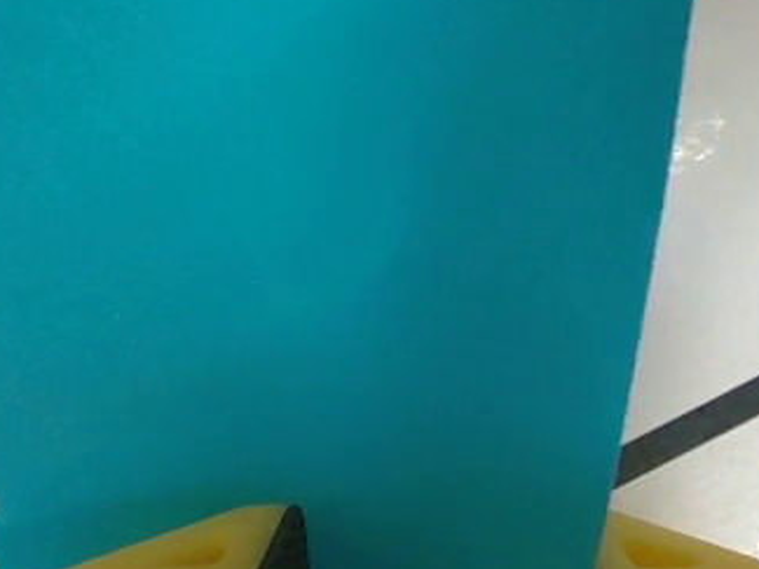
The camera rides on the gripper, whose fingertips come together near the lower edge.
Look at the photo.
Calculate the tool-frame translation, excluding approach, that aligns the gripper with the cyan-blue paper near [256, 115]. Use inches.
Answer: 0.8 in to the left, 1.4 in up
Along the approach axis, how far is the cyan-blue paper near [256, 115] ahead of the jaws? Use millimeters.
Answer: 29 mm
